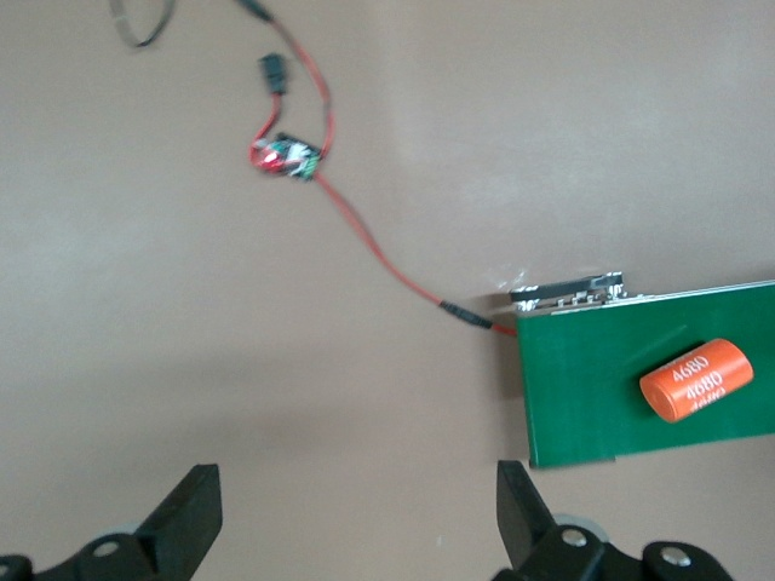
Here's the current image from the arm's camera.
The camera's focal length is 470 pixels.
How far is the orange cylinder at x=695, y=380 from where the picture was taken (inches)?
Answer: 16.4 inches
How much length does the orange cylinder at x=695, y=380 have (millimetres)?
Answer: 93 millimetres
